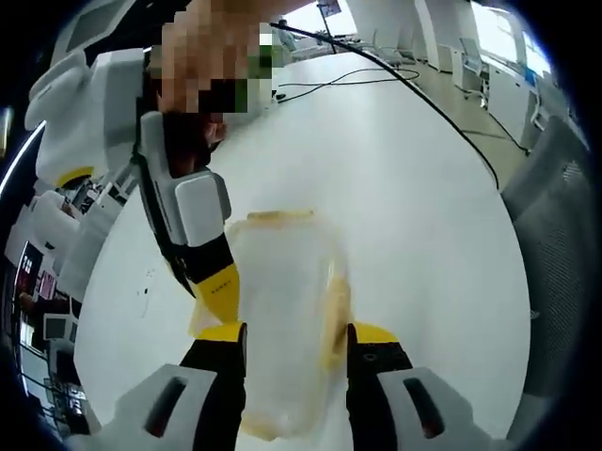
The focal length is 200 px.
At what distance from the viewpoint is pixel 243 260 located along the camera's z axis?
0.824ft

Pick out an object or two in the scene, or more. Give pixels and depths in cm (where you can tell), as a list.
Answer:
- black cable (442, 113)
- white table (423, 207): 20.8 cm
- clear plastic container (282, 310)

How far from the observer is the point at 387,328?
0.156m

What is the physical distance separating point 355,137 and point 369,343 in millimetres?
341

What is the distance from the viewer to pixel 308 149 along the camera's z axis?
344 mm

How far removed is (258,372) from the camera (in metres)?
0.166

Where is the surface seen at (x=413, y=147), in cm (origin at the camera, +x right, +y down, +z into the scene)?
(19.0, -14.0, 26.8)

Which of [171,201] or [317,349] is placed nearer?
[171,201]

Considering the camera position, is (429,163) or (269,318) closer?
(269,318)

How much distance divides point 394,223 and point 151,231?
1.646 feet

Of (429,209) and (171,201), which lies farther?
(429,209)

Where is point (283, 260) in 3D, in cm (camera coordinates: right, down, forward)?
(-1.7, 3.3, 23.2)

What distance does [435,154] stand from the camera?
246mm

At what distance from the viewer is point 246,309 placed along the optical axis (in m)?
0.211

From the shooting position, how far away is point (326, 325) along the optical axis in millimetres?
173

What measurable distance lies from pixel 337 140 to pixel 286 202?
164mm

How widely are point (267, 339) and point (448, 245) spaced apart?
0.219 metres

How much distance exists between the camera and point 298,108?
1.603ft
